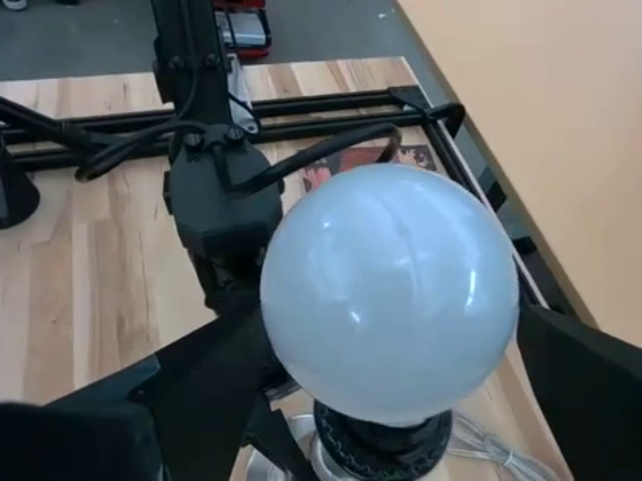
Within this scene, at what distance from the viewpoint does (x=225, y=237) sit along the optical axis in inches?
9.18

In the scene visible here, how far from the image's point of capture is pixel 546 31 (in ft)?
2.97

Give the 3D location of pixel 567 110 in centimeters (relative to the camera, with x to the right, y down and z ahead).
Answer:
(46.0, -24.3, 77.0)

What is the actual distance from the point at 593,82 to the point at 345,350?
3.188 ft

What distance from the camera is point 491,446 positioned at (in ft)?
1.48

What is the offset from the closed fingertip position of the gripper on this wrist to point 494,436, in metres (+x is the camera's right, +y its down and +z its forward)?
(0.171, 0.196, 0.350)

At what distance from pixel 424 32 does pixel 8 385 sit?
2.842ft

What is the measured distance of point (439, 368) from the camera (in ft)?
0.31

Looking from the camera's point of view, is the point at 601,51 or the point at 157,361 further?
the point at 601,51

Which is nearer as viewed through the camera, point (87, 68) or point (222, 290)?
point (222, 290)

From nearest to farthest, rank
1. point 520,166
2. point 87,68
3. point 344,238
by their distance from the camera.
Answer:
point 344,238, point 520,166, point 87,68

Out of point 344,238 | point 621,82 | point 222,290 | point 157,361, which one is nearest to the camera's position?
point 157,361

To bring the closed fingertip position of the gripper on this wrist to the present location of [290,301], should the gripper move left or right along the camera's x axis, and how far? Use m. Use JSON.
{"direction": "left", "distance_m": 0.026}

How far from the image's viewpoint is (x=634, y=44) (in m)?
0.92

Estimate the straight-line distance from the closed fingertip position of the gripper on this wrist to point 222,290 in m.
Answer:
0.19

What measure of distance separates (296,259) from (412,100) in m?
0.69

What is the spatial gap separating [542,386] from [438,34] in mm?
908

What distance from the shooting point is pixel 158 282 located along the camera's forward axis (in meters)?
0.54

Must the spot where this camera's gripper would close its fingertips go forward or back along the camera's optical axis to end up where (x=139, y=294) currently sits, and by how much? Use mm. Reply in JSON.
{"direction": "forward", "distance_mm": 420}

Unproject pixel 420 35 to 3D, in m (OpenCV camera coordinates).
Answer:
(0.200, -0.409, 0.849)

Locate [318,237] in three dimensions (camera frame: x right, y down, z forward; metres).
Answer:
(0.000, -0.001, 0.104)

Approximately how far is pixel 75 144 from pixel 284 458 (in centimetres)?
50.9

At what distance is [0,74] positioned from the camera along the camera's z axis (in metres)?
1.85

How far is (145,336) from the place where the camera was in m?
0.50

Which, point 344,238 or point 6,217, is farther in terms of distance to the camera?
point 6,217

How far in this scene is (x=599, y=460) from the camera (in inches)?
2.88

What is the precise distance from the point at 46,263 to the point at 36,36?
195.8 cm
